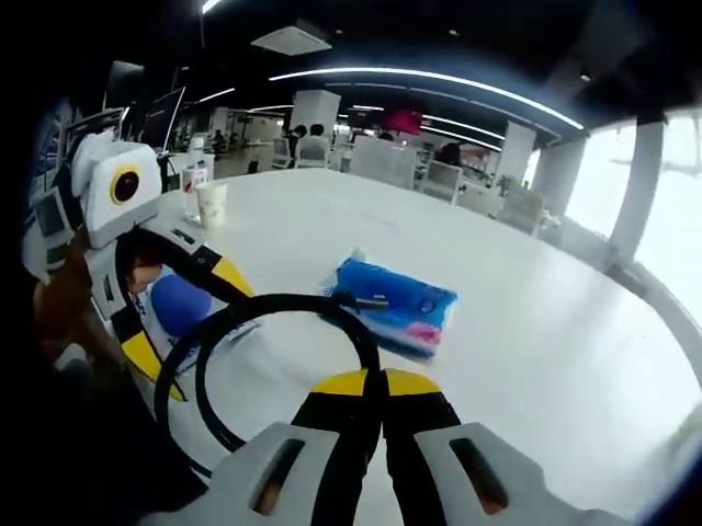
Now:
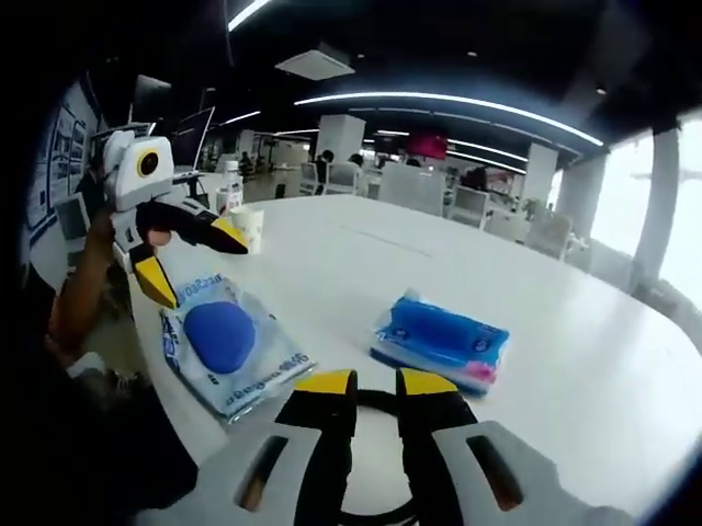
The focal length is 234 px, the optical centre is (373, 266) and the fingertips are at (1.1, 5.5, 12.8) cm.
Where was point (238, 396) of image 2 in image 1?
[190, 354]
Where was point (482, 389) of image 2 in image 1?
[428, 351]
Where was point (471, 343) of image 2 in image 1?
[416, 304]
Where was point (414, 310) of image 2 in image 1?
[359, 271]
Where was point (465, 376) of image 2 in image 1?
[408, 337]
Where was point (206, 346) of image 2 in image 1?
[169, 316]
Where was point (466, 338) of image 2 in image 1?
[411, 298]
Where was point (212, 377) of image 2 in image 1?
[171, 340]
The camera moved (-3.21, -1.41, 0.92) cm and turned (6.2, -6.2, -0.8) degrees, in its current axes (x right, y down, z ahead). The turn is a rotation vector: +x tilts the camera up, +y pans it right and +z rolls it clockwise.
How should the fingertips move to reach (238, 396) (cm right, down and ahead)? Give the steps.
In image 1: (190, 354)
Lens distortion: too large to triangulate
Estimated depth ≈ 13.7 cm
Right of the camera ≈ -10.4 cm
Down from the camera ≈ 10.0 cm
Offset = (right, down, depth) - fingertips = (-10.4, 10.0, 13.7) - (1.1, 5.5, 12.8) = (-11.5, 4.5, 0.9) cm
Between the fingers? no
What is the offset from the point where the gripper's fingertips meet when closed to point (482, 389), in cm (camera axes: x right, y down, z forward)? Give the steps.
In image 1: (428, 351)
Lens distortion: too large to triangulate
Estimated depth ≈ 19.2 cm
Right of the camera ≈ 10.9 cm
Down from the camera ≈ 12.3 cm
Offset = (right, down, depth) - fingertips = (10.9, 12.3, 19.2) - (1.1, 5.5, 12.8) = (9.8, 6.8, 6.4) cm
Between the fingers? no
